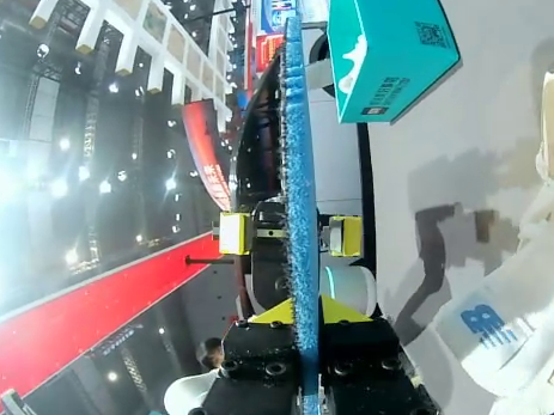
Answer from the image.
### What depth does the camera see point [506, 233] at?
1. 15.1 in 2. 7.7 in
2

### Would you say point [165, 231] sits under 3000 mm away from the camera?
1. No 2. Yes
1

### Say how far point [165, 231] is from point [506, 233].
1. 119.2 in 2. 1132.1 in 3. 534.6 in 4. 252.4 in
4

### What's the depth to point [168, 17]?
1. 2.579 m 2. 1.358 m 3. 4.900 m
3

